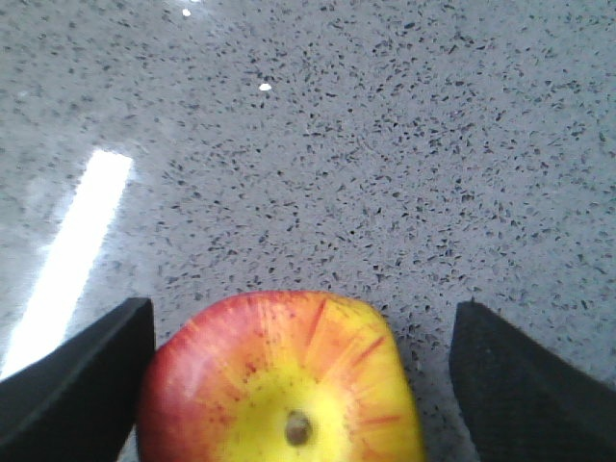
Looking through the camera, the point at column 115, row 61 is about 20.2 cm away.
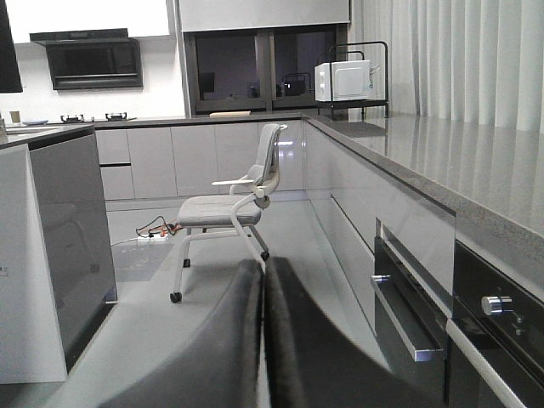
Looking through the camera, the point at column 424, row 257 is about 101.6 cm away.
